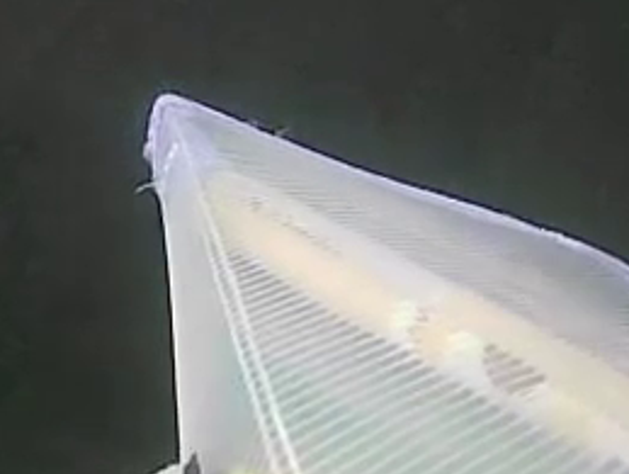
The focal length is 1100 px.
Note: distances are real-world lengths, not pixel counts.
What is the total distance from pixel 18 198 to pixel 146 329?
45mm

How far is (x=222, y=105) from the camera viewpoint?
286 millimetres

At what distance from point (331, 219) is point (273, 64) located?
0.059 meters

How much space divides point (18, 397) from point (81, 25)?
95mm

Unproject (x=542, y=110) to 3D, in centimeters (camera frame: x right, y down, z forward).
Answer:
(6.2, -3.4, 30.2)

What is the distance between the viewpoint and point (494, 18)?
0.305 m

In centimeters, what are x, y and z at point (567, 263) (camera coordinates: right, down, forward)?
(6.6, 0.7, 28.8)

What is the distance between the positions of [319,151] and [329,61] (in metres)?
0.025

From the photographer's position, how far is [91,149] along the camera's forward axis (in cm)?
27.8

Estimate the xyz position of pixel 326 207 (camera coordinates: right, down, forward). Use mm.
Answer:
(3, -7, 254)

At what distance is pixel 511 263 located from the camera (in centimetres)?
27.0

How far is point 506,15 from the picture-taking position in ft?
1.002

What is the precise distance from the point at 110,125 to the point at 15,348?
61 mm

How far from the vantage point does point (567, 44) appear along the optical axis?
30.7cm

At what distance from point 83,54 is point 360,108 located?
7.2cm

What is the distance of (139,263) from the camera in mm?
273

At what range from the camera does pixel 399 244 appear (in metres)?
0.252

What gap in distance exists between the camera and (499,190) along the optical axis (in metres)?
0.295
